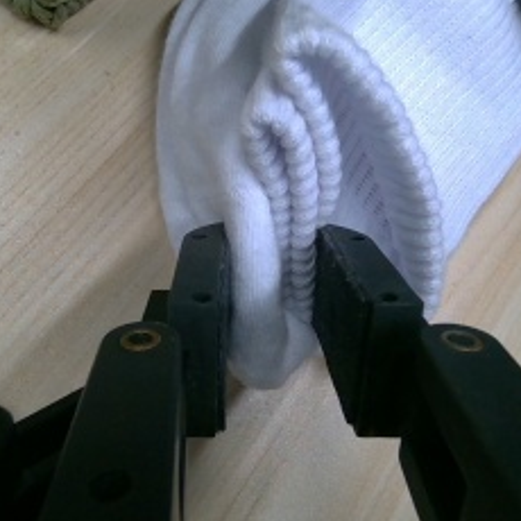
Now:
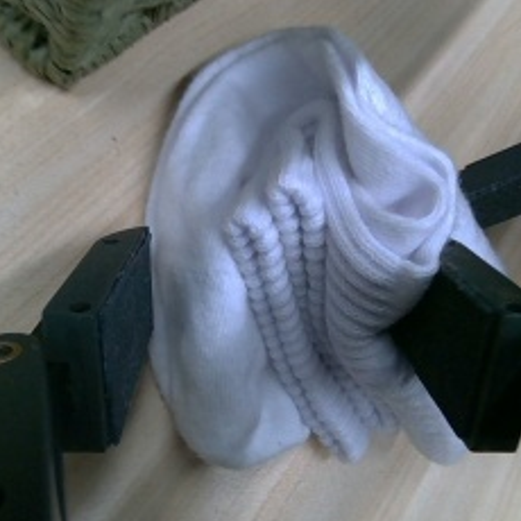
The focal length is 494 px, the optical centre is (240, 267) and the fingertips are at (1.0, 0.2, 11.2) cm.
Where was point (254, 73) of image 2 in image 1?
out of view
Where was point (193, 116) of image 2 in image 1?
[185, 44]
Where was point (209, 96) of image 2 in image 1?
[197, 21]
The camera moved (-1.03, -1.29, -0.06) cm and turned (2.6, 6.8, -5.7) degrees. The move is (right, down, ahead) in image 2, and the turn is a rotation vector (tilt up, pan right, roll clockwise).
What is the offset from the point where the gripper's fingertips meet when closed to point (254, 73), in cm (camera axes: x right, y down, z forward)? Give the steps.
In image 1: out of view, so can't triangulate
Depth by eye ≈ 9.9 cm
Right of the camera = (x - centre x) × depth / focal length = (254 - 240) × 9.9 / 494 = 0.3 cm
Down from the camera = (y - centre y) × depth / focal length = (73 - 267) × 9.9 / 494 = -3.9 cm
Offset = (right, down, depth) - fingertips = (0.3, -3.9, 9.9) - (1.0, 0.2, 11.2) = (-0.7, -4.1, -1.3) cm
If I closed now, would that point be between the fingertips? no
